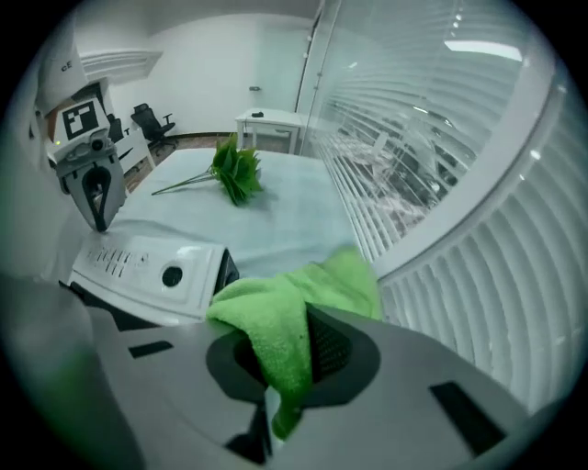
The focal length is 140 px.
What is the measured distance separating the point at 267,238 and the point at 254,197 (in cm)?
11.8

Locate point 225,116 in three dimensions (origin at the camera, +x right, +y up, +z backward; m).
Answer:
(-1.446, 2.431, -2.137)

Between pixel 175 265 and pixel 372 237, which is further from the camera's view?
pixel 372 237

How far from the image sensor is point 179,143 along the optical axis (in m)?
2.12

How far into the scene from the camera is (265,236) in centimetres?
25.3

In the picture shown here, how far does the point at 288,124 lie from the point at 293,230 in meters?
1.21

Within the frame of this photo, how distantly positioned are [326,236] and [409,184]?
0.18 m

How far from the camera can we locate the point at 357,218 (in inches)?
12.17

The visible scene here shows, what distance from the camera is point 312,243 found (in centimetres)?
26.4

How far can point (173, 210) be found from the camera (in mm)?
242

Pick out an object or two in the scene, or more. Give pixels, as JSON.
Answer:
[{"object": "cloth", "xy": [295, 303]}]

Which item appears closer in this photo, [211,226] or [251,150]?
[211,226]

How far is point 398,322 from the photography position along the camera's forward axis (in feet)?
0.58

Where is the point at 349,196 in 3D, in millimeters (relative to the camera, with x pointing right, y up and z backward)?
(141, 102, -350)

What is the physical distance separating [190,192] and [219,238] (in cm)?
17.1

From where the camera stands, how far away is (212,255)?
0.423ft

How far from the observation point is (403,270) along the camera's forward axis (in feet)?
0.58
